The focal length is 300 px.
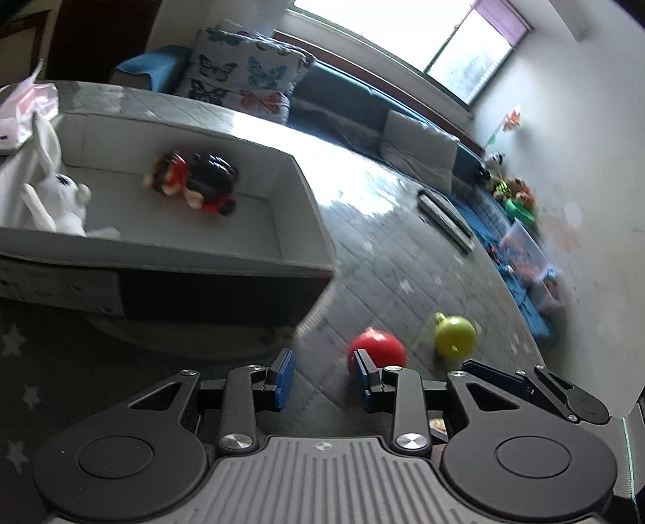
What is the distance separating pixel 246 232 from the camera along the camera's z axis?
30.3 centimetres

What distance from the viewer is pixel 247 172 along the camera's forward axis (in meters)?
0.32

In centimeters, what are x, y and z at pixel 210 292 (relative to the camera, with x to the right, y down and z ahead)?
(-7.1, 0.5, 17.7)

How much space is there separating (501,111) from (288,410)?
121.15 inches

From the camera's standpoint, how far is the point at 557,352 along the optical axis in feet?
4.94

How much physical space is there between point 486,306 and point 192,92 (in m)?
1.52

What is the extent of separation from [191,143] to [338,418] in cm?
30.1

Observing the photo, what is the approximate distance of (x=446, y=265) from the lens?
48.6cm

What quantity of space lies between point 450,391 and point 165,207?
29.2 cm

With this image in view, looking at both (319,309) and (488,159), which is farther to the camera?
(488,159)

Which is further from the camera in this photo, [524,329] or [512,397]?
[524,329]

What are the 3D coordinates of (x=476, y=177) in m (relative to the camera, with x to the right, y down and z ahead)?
(1.247, -0.871, 2.142)

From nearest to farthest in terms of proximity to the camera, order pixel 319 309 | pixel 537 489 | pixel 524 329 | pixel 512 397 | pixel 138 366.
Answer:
1. pixel 537 489
2. pixel 512 397
3. pixel 138 366
4. pixel 319 309
5. pixel 524 329

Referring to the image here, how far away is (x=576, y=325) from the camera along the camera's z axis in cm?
141.8

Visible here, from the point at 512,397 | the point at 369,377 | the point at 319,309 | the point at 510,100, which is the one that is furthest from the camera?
the point at 510,100

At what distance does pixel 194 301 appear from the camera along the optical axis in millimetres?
182

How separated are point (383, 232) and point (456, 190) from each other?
204.1 centimetres

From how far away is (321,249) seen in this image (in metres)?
0.23

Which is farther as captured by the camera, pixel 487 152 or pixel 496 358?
pixel 487 152

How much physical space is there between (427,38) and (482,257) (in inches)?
104.10

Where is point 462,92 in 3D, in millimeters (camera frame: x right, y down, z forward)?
(1408, -1964, 2395)

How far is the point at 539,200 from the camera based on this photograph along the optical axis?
5.872 feet

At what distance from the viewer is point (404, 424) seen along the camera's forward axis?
69 mm
